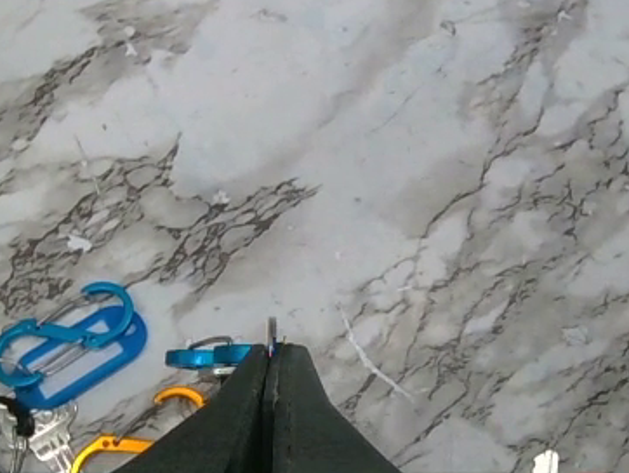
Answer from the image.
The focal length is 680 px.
At its longest, the blue clip near (113, 327) measures roughly 1.9 inches.
From the viewpoint of this photo, the blue clip near (113, 327) is 9.5 inches away.
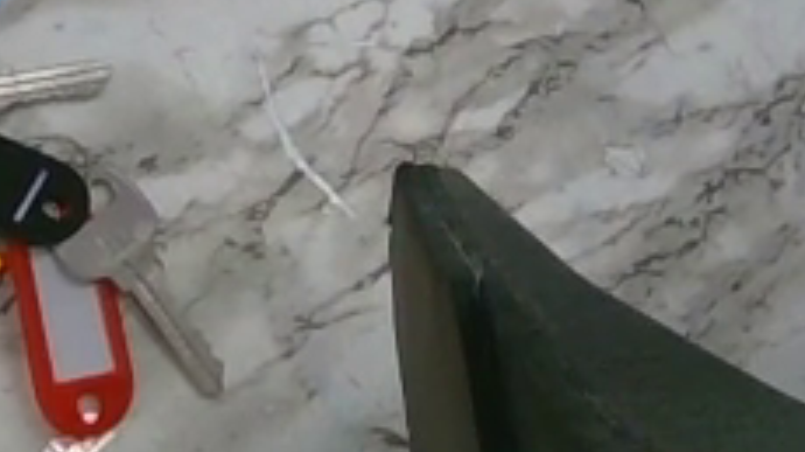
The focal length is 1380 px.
At its longest, the red tag near (71, 320) measures roughly 1.4 inches.
From the viewpoint of this photo, the silver key near (110, 250) is 11.1 inches away.
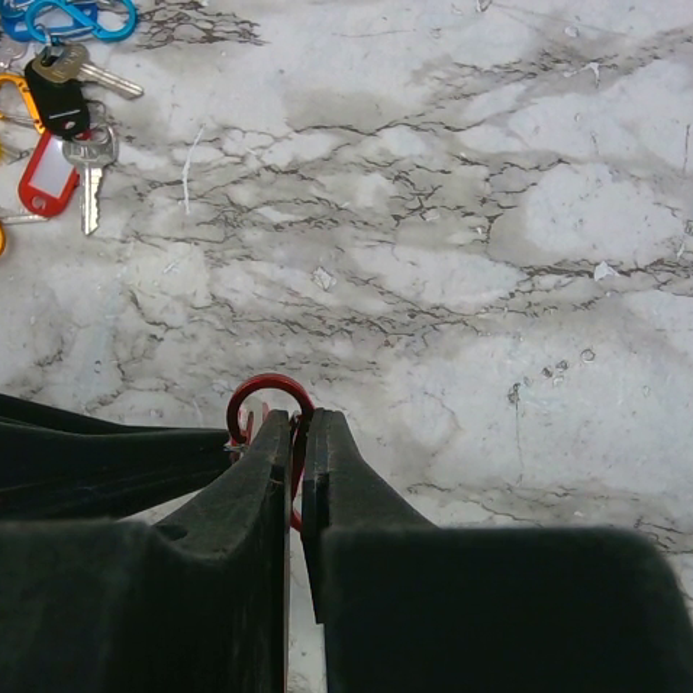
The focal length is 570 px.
From the viewpoint of this photo, the red-tagged key near (50, 177) is 10.7 inches away.
